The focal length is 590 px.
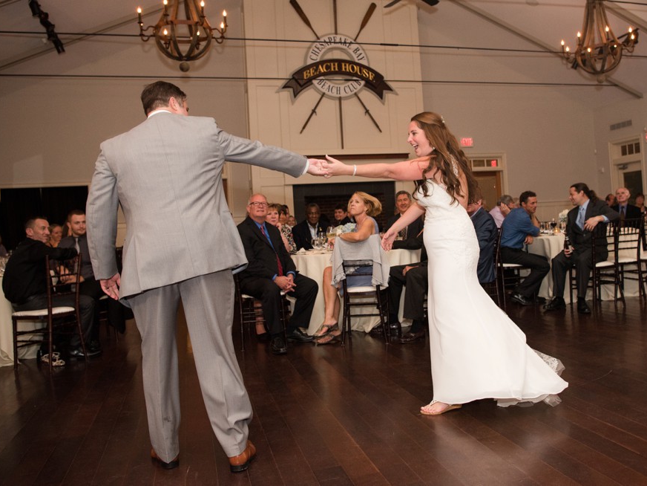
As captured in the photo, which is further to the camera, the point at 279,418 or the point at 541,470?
the point at 279,418

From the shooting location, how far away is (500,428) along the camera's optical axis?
2723 millimetres

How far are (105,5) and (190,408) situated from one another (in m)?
8.49

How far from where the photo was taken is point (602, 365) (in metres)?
3.73

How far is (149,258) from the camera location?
2273 millimetres

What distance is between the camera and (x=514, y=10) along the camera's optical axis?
11.3 m

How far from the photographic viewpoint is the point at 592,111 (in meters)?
13.4

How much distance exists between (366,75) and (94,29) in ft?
15.9

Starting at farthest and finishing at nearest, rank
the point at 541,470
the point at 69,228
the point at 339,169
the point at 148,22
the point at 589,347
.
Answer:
the point at 148,22
the point at 69,228
the point at 589,347
the point at 339,169
the point at 541,470

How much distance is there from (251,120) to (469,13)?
16.3 feet

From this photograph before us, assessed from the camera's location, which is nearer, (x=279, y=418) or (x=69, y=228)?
(x=279, y=418)

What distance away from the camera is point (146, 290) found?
2340 millimetres

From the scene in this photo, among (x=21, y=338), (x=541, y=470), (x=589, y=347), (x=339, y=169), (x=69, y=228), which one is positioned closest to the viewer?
(x=541, y=470)

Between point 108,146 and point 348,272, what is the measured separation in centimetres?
311

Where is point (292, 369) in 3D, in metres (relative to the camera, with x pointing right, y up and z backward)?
(-0.22, -0.90, -4.24)

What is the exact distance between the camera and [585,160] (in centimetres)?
1325

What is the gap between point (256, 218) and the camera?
210 inches

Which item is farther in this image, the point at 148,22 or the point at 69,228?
the point at 148,22

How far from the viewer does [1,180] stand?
1087cm

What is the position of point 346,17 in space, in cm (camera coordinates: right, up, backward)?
(41, 412, -1086)

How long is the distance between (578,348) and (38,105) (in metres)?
10.2

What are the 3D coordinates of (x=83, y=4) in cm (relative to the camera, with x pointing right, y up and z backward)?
(-379, 377, -943)

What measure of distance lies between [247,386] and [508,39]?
1074cm
